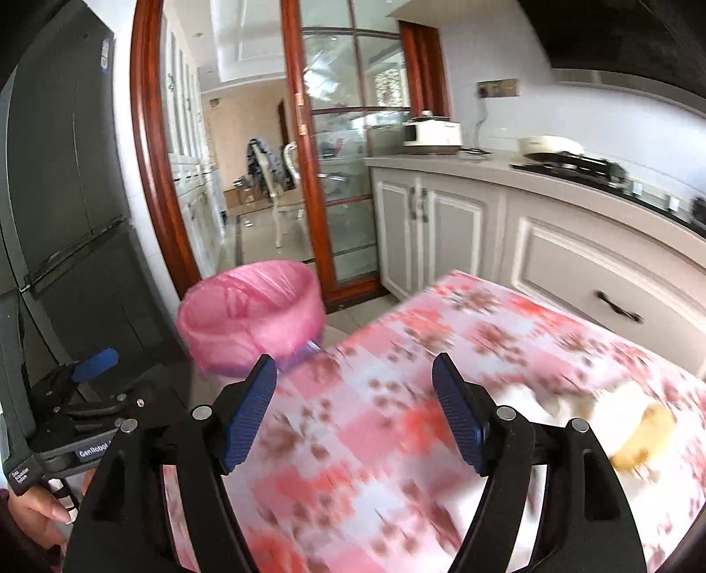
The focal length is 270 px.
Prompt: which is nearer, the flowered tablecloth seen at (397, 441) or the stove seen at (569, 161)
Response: the flowered tablecloth

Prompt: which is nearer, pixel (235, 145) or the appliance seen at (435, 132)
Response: the appliance seen at (435, 132)

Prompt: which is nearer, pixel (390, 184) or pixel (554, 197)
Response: pixel (554, 197)

